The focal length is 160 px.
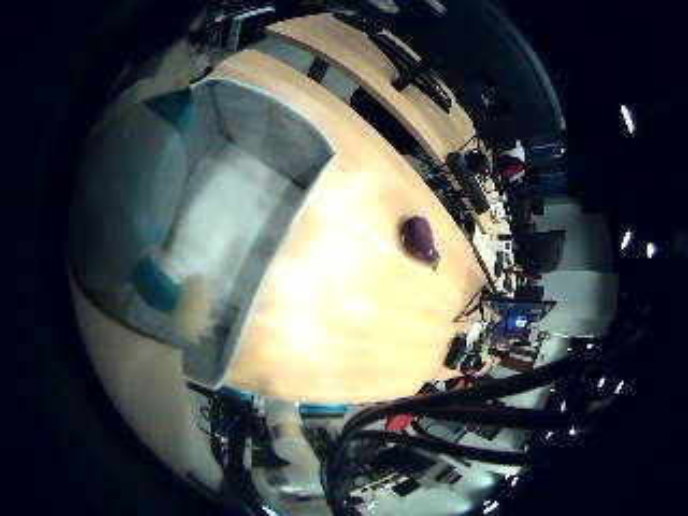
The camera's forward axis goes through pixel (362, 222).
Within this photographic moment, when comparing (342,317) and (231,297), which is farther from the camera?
(342,317)

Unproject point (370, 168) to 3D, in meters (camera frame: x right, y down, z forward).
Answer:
(0.031, -0.173, 0.398)

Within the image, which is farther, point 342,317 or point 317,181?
point 342,317

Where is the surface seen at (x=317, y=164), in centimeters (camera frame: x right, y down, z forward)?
(-6.1, -10.4, 21.8)

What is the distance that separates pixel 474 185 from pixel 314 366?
732 millimetres

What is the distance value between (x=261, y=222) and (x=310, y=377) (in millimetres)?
375

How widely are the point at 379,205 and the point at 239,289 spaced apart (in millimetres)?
358

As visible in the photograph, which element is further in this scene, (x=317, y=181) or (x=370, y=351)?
(x=370, y=351)

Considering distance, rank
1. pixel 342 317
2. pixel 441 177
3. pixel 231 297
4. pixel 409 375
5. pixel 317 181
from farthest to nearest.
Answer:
pixel 441 177
pixel 409 375
pixel 342 317
pixel 231 297
pixel 317 181

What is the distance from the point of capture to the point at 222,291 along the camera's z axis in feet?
0.713

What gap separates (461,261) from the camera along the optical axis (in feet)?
2.071

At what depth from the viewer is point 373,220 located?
15.62 inches

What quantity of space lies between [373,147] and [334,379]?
2.074ft

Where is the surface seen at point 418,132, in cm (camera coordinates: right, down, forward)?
(18.0, -31.4, 41.8)

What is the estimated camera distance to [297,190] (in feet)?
0.955

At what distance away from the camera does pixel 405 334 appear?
45.4cm

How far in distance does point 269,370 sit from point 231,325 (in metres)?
0.147

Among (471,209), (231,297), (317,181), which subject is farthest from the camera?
(471,209)

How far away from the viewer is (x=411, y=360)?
0.475 metres

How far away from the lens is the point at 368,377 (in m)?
0.383

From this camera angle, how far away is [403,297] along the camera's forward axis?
447 millimetres

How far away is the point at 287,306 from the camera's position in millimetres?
291

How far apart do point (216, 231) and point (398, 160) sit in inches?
19.12
